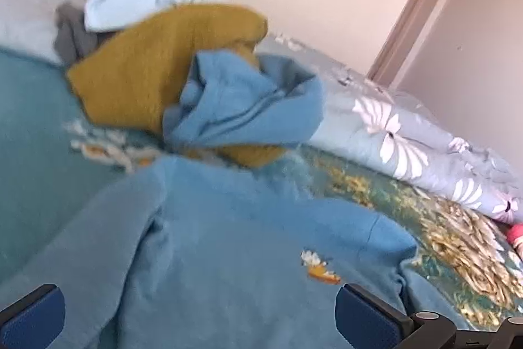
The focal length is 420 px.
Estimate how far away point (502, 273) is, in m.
0.69
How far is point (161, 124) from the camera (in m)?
0.52
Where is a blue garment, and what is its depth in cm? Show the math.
Position in the image: (230, 102)
Opposite edges: (243, 59), (243, 144)
Apparent size = 144 − 59 = 85 px
Actual size ≈ 10.7 cm
Depth = focal length × actual size / apparent size = 420 × 10.7 / 85 = 52.9 cm
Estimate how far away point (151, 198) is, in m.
0.39
